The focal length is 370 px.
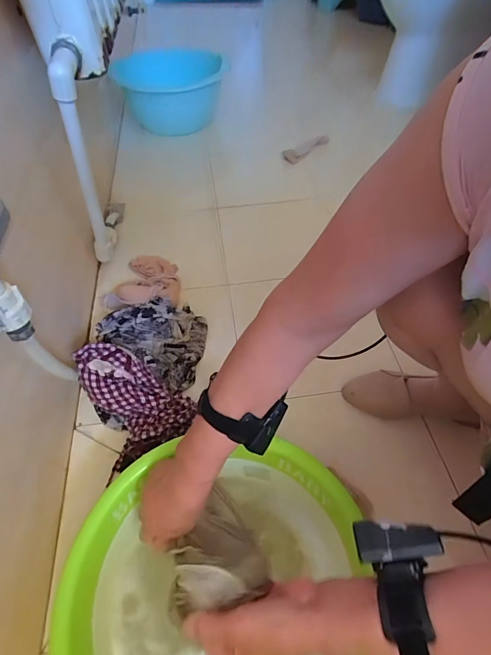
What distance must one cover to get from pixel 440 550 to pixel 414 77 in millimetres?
1508

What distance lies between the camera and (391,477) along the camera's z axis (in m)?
0.556

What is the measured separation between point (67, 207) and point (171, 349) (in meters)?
0.359

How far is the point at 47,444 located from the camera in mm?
535

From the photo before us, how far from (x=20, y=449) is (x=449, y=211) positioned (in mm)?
544

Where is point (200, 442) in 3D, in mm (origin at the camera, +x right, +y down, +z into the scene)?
(-49, 125, 400)

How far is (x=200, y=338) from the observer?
0.728m

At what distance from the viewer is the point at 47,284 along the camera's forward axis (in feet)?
1.932

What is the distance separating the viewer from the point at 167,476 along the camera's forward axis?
42.6cm

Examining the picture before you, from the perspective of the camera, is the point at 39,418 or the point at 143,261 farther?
the point at 143,261

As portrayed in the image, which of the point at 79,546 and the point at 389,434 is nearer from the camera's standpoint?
the point at 79,546

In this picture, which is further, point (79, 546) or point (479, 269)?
point (79, 546)

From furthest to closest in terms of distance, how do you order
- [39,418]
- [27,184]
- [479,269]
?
1. [27,184]
2. [39,418]
3. [479,269]

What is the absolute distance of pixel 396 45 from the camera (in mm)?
1267

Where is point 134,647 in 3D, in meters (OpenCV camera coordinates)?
(-0.131, 0.376, 0.429)

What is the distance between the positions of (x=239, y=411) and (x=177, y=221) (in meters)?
0.806

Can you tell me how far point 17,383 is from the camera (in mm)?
499

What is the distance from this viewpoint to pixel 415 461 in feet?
1.861

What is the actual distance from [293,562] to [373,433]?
0.755 ft

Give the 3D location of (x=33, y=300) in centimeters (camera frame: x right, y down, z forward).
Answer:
(-33.4, -4.2, 58.2)

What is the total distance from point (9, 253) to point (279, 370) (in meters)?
0.408

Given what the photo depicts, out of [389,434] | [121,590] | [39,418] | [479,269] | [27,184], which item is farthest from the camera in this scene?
[27,184]

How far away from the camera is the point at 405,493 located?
0.540 metres
